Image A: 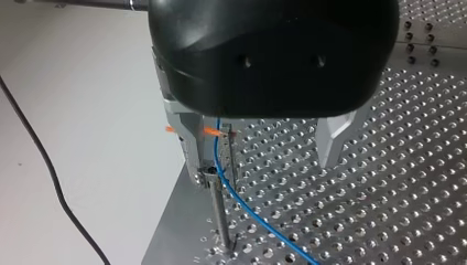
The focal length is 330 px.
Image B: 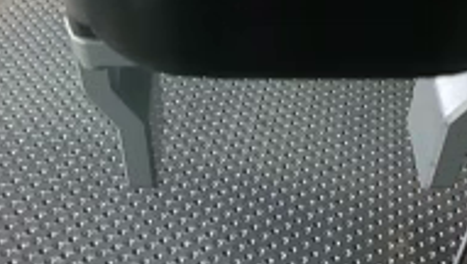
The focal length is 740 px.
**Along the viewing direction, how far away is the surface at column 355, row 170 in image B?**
I'd estimate 799 mm.

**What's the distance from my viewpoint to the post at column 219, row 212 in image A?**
Maybe 262 mm.

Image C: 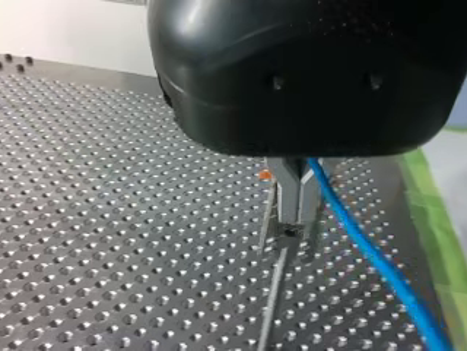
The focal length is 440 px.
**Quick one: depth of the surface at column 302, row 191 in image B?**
That's 761 mm.

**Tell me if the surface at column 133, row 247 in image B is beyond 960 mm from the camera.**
No

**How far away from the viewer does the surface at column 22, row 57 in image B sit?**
Estimated at 905 mm.

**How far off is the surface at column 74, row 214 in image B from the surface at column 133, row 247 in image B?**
Looks like 71 mm.

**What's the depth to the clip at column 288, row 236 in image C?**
Its depth is about 246 mm.

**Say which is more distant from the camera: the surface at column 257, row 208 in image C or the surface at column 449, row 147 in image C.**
That would be the surface at column 449, row 147 in image C.

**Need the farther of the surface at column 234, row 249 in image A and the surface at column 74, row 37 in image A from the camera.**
I think the surface at column 74, row 37 in image A.

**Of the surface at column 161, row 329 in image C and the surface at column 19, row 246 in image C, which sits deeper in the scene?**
Farther: the surface at column 19, row 246 in image C

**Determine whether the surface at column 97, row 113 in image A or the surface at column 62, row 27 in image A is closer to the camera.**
The surface at column 97, row 113 in image A.

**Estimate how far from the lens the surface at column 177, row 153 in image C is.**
529 mm, roughly.

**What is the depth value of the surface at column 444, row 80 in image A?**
About 443 mm from the camera.

